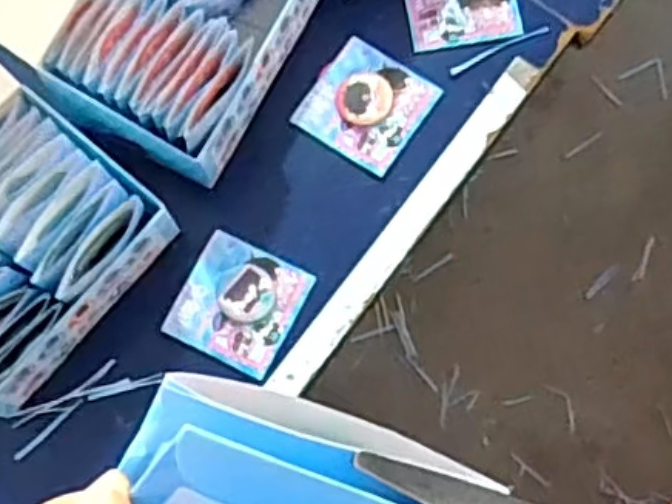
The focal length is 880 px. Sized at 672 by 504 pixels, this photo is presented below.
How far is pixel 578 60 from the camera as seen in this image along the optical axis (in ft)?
4.558

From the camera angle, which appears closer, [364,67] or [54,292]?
[54,292]

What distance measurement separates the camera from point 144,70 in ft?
1.621

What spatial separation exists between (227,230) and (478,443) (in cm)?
79.6

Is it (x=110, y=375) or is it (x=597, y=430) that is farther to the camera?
(x=597, y=430)

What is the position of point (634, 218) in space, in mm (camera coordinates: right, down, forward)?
(450, -51, 1318)

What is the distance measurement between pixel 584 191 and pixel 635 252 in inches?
4.65

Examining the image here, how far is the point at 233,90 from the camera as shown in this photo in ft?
1.641

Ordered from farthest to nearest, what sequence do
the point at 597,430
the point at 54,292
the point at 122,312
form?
the point at 597,430
the point at 122,312
the point at 54,292

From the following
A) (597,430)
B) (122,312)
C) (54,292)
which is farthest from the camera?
(597,430)

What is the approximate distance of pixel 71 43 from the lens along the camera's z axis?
494 mm

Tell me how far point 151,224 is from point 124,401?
10.5cm

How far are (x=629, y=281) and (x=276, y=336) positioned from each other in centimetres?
91.2

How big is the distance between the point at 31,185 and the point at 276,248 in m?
0.142

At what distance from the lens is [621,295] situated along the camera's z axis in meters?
1.282

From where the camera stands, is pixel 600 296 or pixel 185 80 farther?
pixel 600 296

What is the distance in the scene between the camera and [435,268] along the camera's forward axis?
1303mm

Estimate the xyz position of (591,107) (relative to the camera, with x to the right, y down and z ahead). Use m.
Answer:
(0.394, -0.222, 1.361)

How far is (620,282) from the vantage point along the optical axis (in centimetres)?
128.8

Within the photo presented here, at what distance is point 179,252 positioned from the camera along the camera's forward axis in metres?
0.527

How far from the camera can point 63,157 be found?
47.7 cm

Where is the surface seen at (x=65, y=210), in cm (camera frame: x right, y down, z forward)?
(-14.3, -2.1, 46.8)

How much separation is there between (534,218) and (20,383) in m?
0.968
